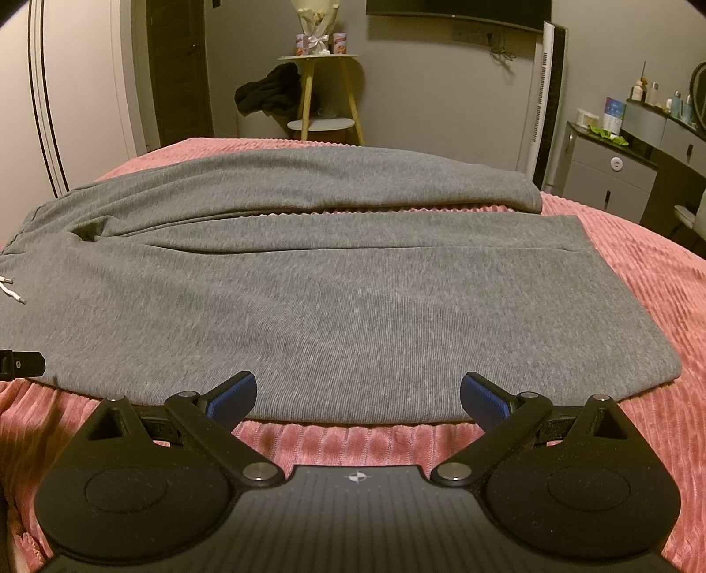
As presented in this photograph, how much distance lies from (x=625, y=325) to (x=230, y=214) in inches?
15.73

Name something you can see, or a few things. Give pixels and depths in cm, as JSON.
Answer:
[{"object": "grey dresser", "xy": [617, 172], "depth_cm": 93.6}, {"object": "white tower fan", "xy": [547, 101], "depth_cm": 103.6}, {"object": "small yellow-legged side table", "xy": [324, 88], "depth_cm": 170.4}]

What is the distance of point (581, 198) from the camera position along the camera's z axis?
1078 mm

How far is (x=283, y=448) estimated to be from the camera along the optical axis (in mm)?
157

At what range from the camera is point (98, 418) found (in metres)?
0.06

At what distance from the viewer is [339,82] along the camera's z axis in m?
1.65

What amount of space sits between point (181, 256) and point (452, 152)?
5.815 ft

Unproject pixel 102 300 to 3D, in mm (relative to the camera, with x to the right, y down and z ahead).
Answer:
(-223, 4, 225)

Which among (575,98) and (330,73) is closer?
(575,98)

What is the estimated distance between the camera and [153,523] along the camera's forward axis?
0.04 metres

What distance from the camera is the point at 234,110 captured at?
209.6 centimetres

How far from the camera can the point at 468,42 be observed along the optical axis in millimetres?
1265

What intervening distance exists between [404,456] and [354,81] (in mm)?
2045

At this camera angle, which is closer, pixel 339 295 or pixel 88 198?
pixel 339 295

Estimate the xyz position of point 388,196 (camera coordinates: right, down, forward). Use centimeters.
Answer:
(3.3, -10.6, 33.7)

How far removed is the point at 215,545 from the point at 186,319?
209 millimetres

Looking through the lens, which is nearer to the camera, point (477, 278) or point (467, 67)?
point (477, 278)

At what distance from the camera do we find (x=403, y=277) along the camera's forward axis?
0.820 ft
